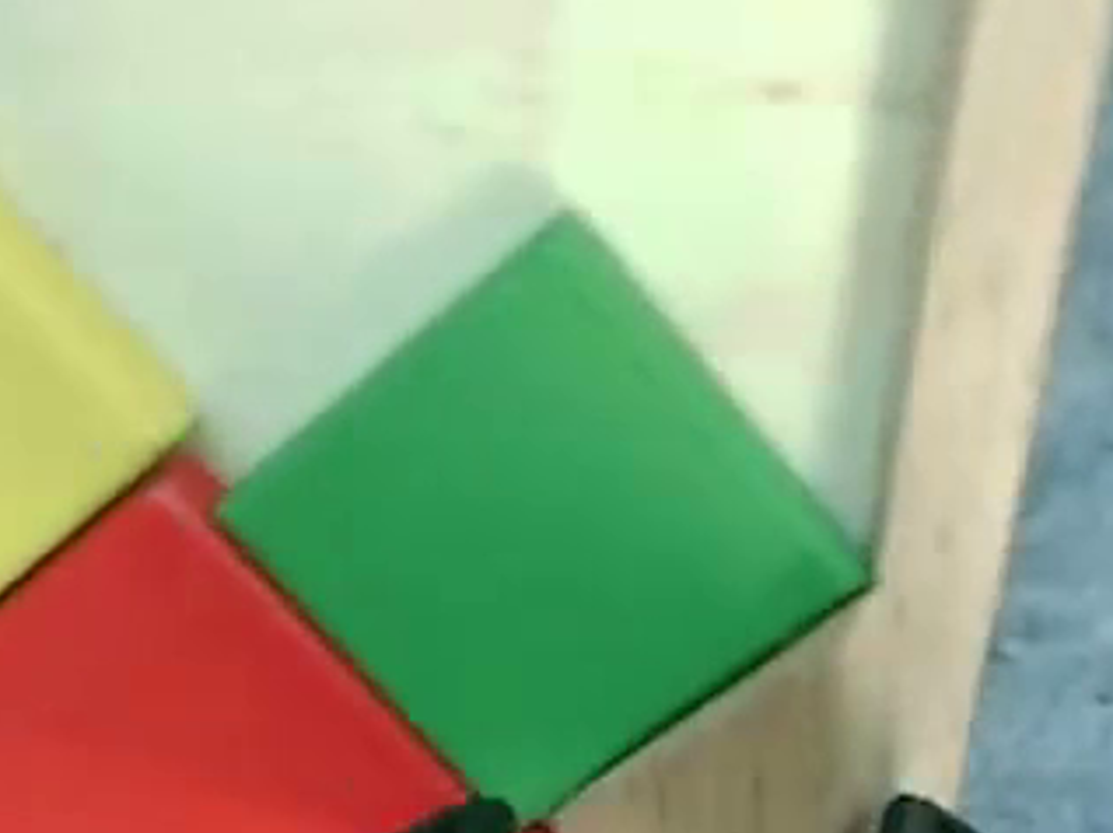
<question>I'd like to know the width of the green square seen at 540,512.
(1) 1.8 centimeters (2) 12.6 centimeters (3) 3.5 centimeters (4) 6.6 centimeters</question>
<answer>(3)</answer>
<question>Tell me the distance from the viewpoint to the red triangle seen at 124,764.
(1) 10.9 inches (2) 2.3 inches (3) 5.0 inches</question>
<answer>(3)</answer>
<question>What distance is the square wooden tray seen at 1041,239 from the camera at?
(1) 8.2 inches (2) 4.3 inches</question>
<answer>(2)</answer>
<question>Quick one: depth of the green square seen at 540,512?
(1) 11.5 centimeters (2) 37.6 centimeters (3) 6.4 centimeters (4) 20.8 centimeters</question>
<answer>(1)</answer>
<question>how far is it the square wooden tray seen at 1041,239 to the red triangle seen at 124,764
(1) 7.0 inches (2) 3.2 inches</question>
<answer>(2)</answer>
